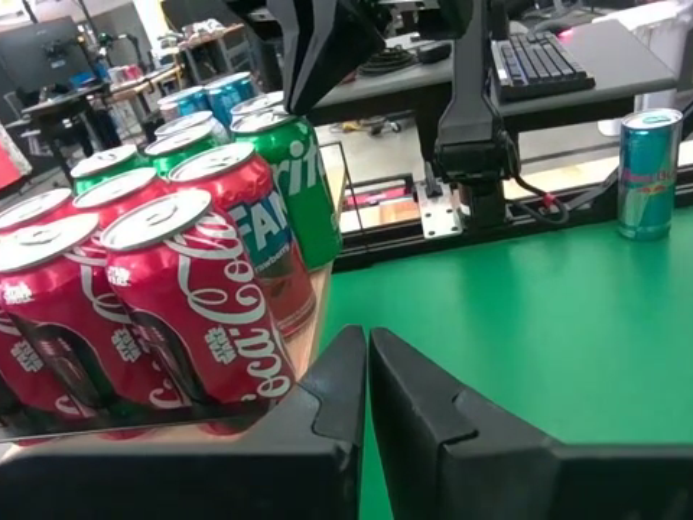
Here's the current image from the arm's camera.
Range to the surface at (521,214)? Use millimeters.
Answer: 627 mm.
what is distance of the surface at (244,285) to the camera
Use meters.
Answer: 0.218 m.
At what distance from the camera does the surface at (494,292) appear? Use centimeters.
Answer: 53.5 cm.
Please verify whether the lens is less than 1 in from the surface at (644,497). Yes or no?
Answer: No.
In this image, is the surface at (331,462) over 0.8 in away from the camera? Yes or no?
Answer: Yes.
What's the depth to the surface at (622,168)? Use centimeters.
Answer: 51.8 cm.
